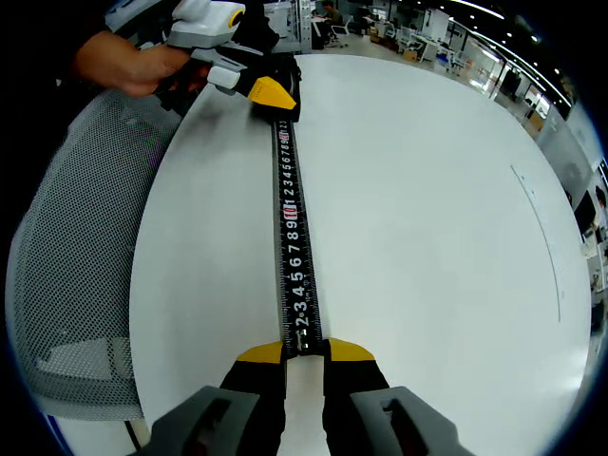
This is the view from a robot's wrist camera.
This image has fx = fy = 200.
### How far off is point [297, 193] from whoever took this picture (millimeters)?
~150 mm.

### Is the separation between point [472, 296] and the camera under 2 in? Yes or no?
No.

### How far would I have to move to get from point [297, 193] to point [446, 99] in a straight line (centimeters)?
~37.9 cm.

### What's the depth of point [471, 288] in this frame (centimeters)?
~13.0 cm.

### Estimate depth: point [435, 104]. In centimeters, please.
~23.3 cm.

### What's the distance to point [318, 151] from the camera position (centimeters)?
~18.4 cm.

